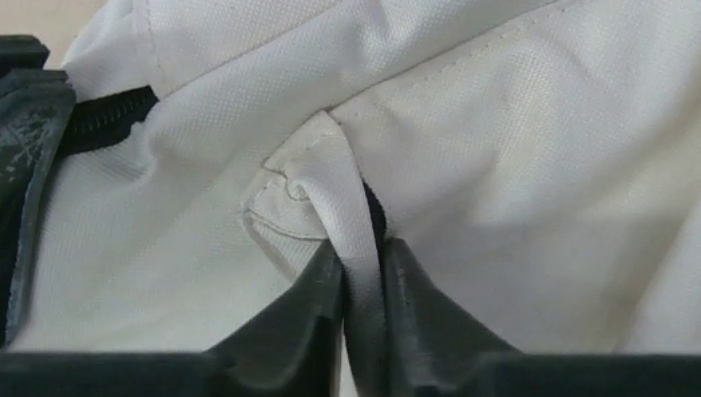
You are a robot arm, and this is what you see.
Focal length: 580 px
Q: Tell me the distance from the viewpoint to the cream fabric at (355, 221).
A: Roughly 12.9 centimetres.
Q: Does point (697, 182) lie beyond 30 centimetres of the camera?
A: No
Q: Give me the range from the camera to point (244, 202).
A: About 14.6 centimetres from the camera.
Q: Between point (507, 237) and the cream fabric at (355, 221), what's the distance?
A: About 4.1 centimetres, straight-line.
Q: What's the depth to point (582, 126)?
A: Depth: 13.1 centimetres.
